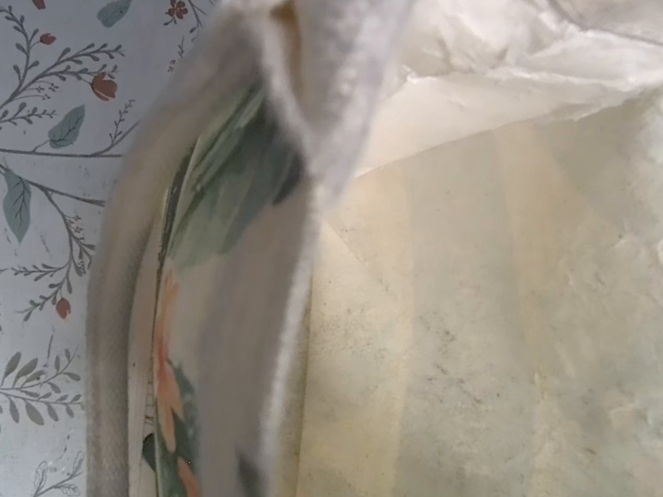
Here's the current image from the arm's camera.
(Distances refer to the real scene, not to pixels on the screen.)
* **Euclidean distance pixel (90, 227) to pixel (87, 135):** 5.4 centimetres
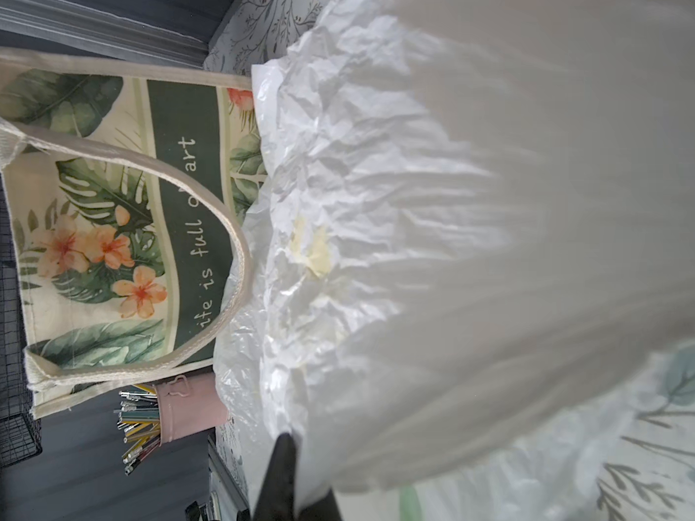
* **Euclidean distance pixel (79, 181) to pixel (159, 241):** 7.1 centimetres
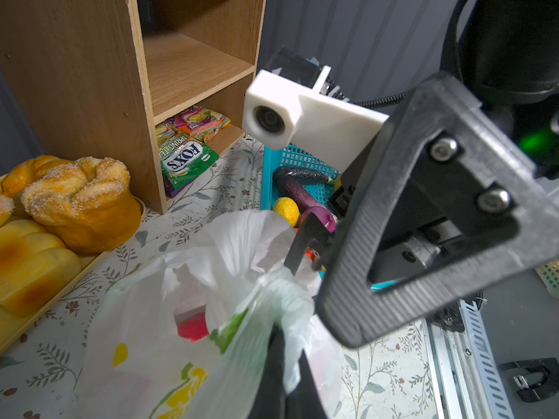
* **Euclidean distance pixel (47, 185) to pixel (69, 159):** 14.5 centimetres
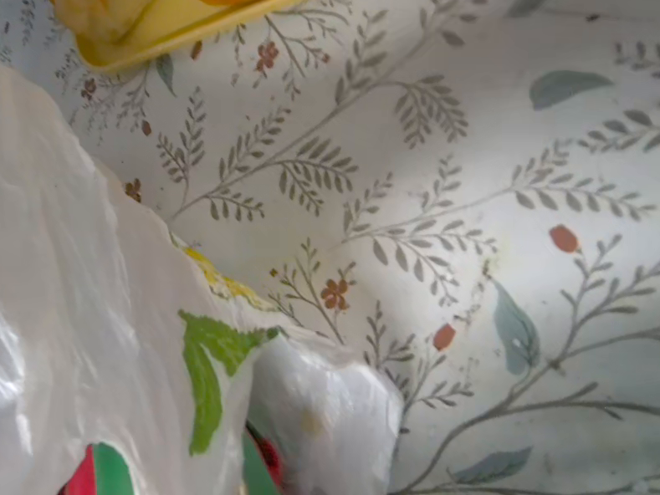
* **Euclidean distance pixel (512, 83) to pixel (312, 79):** 8.3 centimetres
